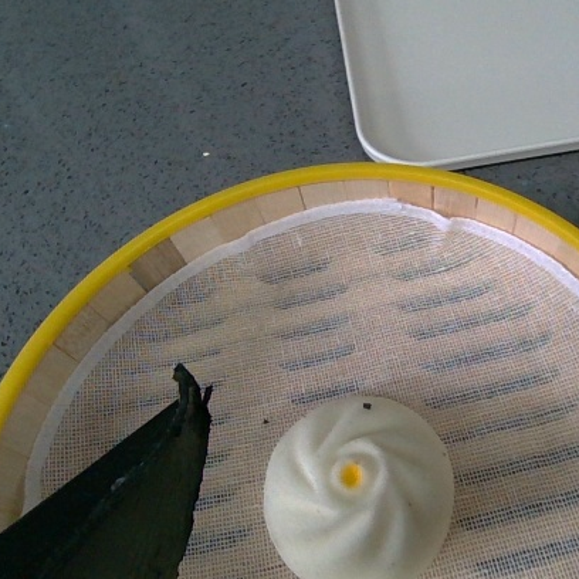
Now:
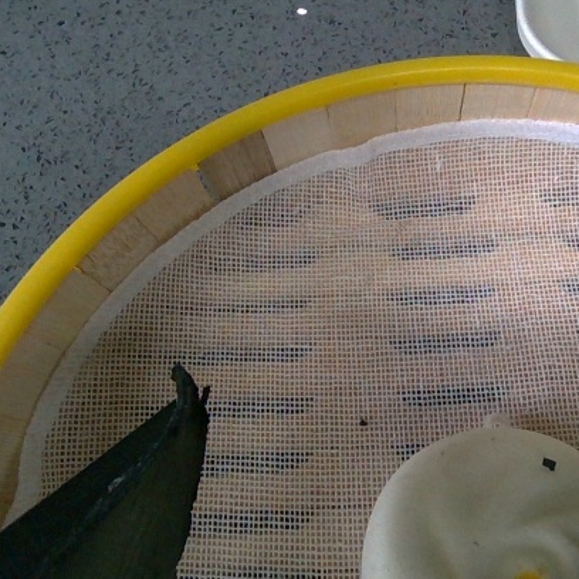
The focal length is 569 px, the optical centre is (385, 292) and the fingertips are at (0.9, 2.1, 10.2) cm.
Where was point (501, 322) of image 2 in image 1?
[354, 338]
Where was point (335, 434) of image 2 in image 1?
[247, 433]
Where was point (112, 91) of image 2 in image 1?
[70, 234]
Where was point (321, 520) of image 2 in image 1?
[242, 491]
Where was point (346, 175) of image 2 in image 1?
[237, 259]
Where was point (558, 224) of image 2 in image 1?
[387, 266]
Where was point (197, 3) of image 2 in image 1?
[128, 161]
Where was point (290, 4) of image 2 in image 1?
[197, 150]
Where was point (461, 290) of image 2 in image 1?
[325, 321]
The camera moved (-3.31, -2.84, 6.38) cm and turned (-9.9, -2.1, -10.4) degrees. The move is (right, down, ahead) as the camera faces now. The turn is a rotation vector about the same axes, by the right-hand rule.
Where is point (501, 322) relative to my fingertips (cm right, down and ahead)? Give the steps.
Match in image 1: (354, 338)
Lens distortion: small
Without the rotation = (354, 338) rotated by (9.9, 2.1, 10.4) degrees = (376, 235)
Parallax in x = 376 − 501 = -125 px
Pixels from centre = 376 − 385 = -9 px
Depth = (focal length × move right − pixels from centre × move ahead) / parallax = (569 × (-3.31) − (-9) × 6.38) / (-125) = (-1883.39 − (-57.42)) / (-125) = -1825.97 / (-125) = 14.6 cm
Right of the camera = (x − centre x) × depth / focal length = (501 − 385) × 14.6 / 569 = 3.0 cm
Down from the camera = (y − centre y) × depth / focal length = (322 − 292) × 14.6 / 569 = 0.8 cm
Offset = (right, down, depth) − fingertips = (3.0, 0.8, 14.6) − (0.9, 2.1, 10.2) = (2.1, -1.3, 4.4) cm
Between the fingers? no
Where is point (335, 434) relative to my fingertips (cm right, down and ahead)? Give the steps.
Match in image 1: (247, 433)
Lens distortion: small
Without the rotation = (247, 433) rotated by (9.9, 2.1, 10.4) degrees = (258, 307)
Parallax in y = 307 − 434 = -127 px
Pixels from centre = 307 − 292 = 15 px
Depth = (focal length × move down − pixels from centre × move ahead) / parallax = (569 × (-2.84) − 15 × 6.38) / (-127) = (-1615.96 − 95.7) / (-127) = -1711.66 / (-127) = 13.5 cm
Right of the camera = (x − centre x) × depth / focal length = (335 − 385) × 13.5 / 569 = -1.2 cm
Down from the camera = (y − centre y) × depth / focal length = (434 − 292) × 13.5 / 569 = 3.4 cm
Offset = (right, down, depth) − fingertips = (-1.2, 3.4, 13.5) − (0.9, 2.1, 10.2) = (-2.1, 1.3, 3.3) cm
Between the fingers? no
